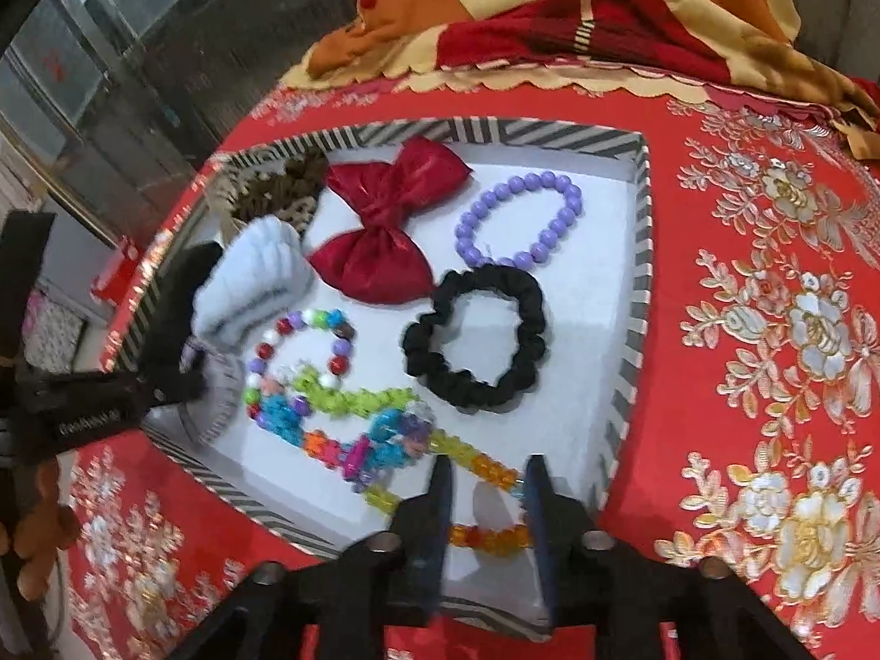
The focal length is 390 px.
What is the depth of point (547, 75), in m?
0.251
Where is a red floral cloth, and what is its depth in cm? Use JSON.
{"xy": [798, 433], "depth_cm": 13.3}
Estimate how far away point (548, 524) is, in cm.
8.5
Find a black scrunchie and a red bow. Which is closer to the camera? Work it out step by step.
Black scrunchie: pixel (469, 393), depth ≈ 15.6 cm
Red bow: pixel (372, 264), depth ≈ 18.5 cm
Comparison: 15.6 < 18.5
Answer: black scrunchie
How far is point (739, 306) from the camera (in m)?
0.159
